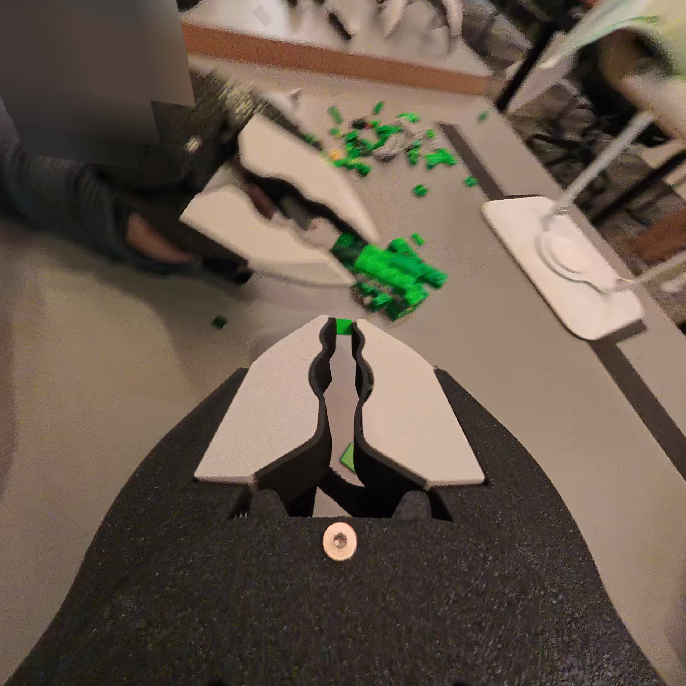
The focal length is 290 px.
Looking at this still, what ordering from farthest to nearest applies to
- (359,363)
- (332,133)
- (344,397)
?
(332,133) > (344,397) > (359,363)

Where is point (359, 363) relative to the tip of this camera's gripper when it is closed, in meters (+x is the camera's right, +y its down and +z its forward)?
(0.006, 0.017, -0.044)

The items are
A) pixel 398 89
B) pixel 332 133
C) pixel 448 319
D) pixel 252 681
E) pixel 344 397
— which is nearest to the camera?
pixel 252 681

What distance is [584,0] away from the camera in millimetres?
1184

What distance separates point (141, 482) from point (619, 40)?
51.0 cm

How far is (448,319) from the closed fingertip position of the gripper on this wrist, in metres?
0.19

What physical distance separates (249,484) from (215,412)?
25 mm

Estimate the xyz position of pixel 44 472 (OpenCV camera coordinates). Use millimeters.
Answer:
(-171, 74, 165)

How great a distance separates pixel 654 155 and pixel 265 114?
414.8cm

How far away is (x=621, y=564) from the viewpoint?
23.3 cm

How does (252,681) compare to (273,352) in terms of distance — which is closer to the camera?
(252,681)

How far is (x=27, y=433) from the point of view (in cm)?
17.0

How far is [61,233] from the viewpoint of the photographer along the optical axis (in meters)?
0.23

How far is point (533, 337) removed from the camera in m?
0.32

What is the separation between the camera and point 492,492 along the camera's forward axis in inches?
2.40

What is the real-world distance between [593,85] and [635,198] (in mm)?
667

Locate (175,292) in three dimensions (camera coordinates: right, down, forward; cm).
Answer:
(-13.5, -4.1, 23.2)

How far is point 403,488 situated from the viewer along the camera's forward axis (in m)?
0.07

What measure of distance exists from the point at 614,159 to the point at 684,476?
347.9 cm

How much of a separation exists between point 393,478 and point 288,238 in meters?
0.12

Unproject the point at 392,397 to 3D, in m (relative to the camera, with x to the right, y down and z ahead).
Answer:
(0.014, 0.016, 0.084)

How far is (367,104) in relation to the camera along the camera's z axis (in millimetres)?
439

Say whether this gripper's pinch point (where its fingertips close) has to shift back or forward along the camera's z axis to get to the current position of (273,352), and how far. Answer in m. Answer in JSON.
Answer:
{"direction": "back", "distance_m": 0.042}

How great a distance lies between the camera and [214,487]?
62 mm

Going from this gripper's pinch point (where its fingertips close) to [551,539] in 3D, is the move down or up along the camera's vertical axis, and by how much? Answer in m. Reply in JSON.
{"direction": "down", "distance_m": 0.046}

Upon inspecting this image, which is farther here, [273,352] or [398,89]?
[398,89]

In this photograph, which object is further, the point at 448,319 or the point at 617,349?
the point at 617,349
